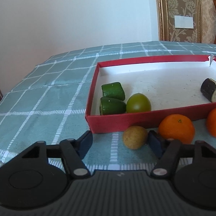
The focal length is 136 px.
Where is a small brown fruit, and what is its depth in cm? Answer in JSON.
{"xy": [135, 137], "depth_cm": 14.1}
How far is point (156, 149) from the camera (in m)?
0.11
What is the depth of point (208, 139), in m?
0.15
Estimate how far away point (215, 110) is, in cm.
14.9
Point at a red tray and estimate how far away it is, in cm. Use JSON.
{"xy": [166, 85], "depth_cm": 25.9}
